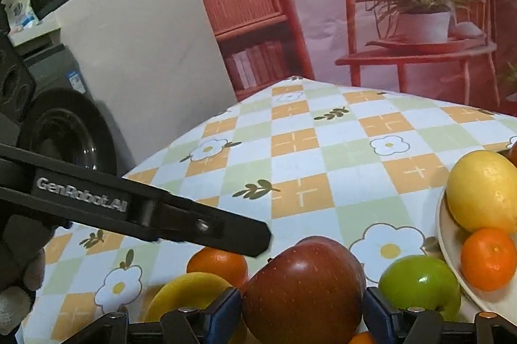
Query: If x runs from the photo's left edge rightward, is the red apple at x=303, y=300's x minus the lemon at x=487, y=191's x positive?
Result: no
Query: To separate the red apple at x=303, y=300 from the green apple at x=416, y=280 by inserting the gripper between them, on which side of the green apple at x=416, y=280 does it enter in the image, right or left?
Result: left
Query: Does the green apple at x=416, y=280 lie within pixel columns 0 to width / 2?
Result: no
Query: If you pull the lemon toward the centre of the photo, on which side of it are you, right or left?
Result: left
